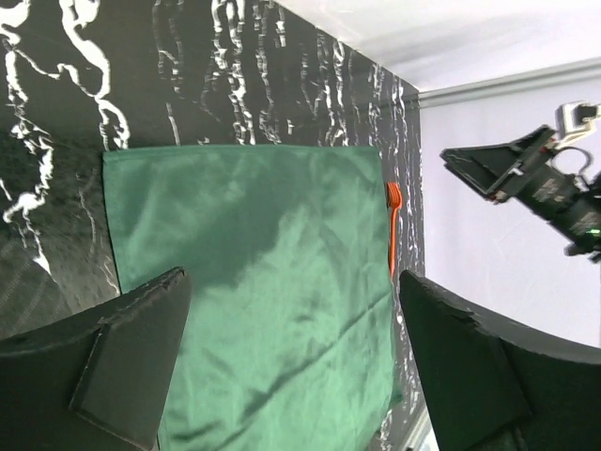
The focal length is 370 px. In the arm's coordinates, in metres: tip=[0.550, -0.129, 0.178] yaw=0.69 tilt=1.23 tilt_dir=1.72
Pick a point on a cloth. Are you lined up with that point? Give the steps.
Cloth: at (276, 229)
Going straight down, the gripper lands at: (99, 266)
Error right in the picture ≈ 0.183 m
Error up in the picture ≈ 0.037 m
Picture right, in the arm's axes = (cos(yaw), sin(yaw)) = (cos(0.69), sin(0.69)) = (0.771, 0.637)
Picture up, in the arm's axes = (-sin(yaw), cos(yaw)) = (-0.637, 0.771)
Move = error right · picture right + error up · picture up = 0.183 · (0.771, 0.637) + 0.037 · (-0.637, 0.771) = (0.118, 0.145) m
New position = tip + move = (0.550, -0.129) + (0.118, 0.145) = (0.668, 0.016) m
Distance to move = √(0.118² + 0.145²) = 0.187 m
Lined up (within 0.02 m)? 0.187 ≥ 0.02, so no
